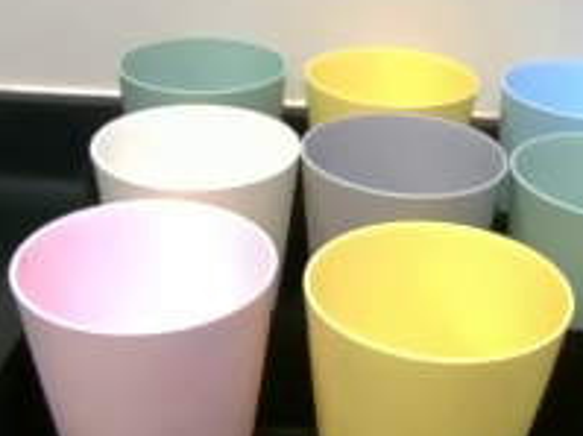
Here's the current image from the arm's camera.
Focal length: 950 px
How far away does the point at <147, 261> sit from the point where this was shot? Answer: Maybe 11.7 inches.
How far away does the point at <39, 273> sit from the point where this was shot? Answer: Maybe 10.9 inches.
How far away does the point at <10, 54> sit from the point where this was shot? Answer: Maybe 19.7 inches.
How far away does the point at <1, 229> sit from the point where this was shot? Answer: Maybe 18.5 inches.
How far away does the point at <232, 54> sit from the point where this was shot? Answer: Maybe 17.4 inches.
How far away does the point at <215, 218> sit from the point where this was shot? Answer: Maybe 11.5 inches.
